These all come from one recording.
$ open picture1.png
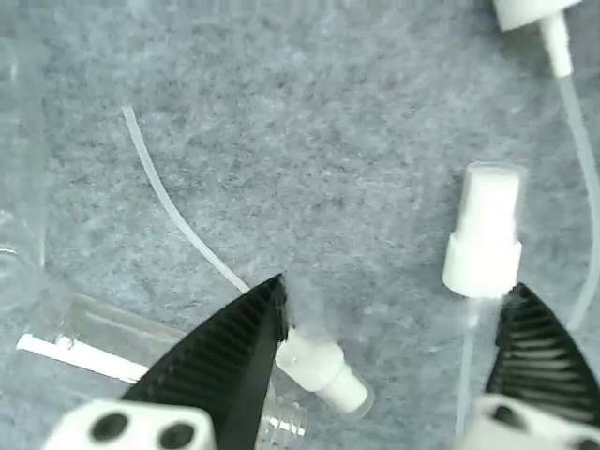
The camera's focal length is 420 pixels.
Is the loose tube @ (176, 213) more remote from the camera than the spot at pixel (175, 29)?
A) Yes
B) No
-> A
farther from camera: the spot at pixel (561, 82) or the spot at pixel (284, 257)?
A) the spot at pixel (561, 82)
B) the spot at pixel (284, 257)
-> B
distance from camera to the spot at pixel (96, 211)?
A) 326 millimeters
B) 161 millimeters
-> B
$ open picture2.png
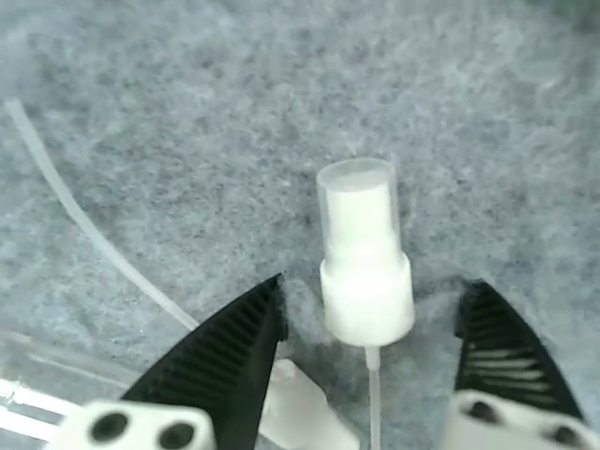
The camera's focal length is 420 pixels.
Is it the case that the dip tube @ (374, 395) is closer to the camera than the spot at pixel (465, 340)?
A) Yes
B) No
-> B
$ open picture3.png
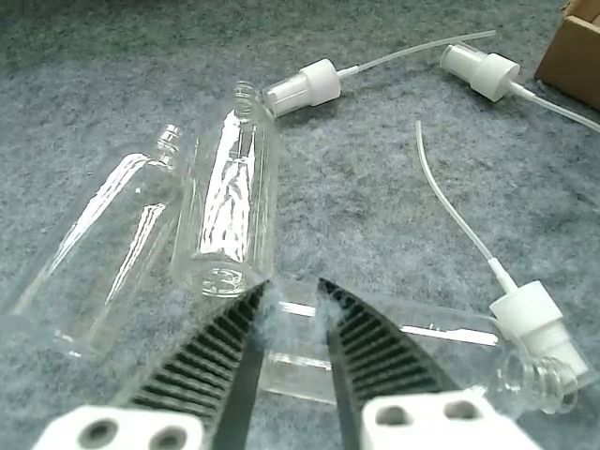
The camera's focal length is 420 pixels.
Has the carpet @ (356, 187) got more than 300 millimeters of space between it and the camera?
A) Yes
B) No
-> B
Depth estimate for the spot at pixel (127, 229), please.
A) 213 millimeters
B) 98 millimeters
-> A
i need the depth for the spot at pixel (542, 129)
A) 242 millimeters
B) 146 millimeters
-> A
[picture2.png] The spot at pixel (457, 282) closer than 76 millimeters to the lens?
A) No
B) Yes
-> A
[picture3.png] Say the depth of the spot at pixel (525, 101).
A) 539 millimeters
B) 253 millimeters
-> B
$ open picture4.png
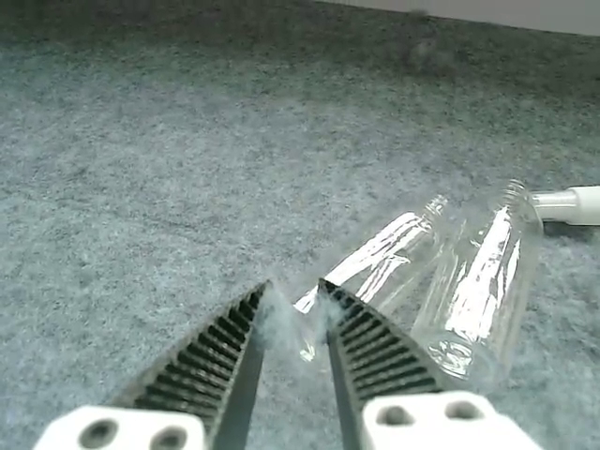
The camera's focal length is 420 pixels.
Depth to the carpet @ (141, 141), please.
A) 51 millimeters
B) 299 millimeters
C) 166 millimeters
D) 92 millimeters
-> B
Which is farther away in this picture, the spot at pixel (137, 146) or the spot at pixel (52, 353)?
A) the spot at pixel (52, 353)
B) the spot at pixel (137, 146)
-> B
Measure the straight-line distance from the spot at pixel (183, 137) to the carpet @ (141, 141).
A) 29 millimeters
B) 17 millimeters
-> A
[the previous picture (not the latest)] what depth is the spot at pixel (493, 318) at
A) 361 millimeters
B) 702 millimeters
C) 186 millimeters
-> C
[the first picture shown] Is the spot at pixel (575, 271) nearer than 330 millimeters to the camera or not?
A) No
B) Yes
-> B
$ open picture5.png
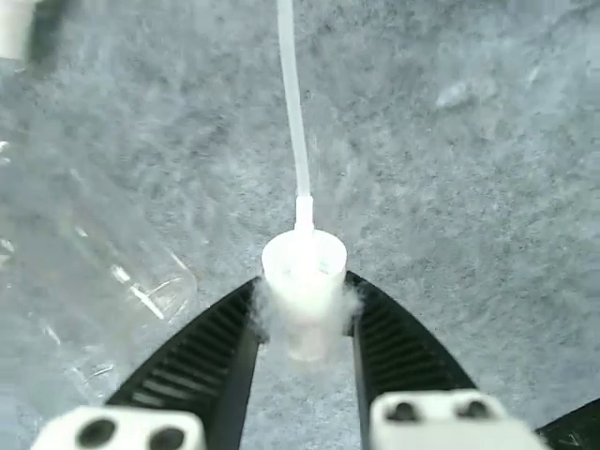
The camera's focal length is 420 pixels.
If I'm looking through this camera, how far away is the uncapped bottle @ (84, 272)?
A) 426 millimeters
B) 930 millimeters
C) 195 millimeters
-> C
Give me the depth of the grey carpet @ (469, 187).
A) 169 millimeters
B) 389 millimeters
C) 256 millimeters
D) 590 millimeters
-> A
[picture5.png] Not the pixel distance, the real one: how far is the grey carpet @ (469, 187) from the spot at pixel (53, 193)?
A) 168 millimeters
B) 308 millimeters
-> A
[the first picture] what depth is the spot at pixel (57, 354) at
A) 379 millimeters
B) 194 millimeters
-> B
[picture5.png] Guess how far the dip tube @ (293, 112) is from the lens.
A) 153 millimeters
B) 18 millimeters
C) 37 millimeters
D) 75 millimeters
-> A
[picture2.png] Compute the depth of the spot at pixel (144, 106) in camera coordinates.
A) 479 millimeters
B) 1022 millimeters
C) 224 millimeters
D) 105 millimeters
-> D
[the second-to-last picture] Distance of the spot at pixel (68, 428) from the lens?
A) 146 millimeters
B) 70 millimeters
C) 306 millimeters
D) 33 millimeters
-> B
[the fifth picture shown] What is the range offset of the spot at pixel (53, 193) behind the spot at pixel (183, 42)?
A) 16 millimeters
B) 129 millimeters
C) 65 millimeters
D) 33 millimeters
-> D
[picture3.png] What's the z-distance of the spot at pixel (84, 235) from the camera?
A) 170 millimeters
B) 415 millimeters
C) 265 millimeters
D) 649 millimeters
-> A
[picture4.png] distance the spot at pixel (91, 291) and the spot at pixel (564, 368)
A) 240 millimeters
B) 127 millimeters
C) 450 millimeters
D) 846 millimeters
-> A
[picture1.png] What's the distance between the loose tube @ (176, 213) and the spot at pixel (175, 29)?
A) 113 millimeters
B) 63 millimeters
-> B
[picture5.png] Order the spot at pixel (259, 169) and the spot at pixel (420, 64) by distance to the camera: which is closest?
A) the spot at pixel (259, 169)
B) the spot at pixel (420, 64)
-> B
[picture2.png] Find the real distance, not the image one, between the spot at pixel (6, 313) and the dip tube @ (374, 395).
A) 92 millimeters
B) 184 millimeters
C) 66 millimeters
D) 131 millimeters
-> D
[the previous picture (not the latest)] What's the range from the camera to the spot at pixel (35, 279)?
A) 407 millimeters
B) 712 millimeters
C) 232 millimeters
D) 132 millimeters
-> C
